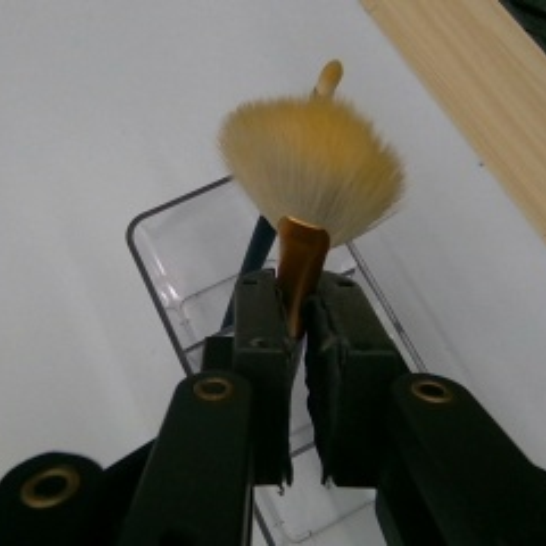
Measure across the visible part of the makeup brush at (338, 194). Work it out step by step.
Real size ≈ 2.9 cm
Endpoints: (269, 221), (401, 171)
Size in pixels = sqrt((401 - 269)^2 + (221 - 171)^2) = 141 px
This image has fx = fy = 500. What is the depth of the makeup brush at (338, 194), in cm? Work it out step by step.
Depth = focal length * real size / size in pixels = 500 * 2.9 / 141 = 10.3 cm
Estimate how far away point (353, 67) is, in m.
0.293
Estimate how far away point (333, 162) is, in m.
0.096
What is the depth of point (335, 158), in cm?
9.6
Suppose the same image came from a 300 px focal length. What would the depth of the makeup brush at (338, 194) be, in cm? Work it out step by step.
Depth = focal length * real size / size in pixels = 300 * 2.9 / 141 = 6.2 cm
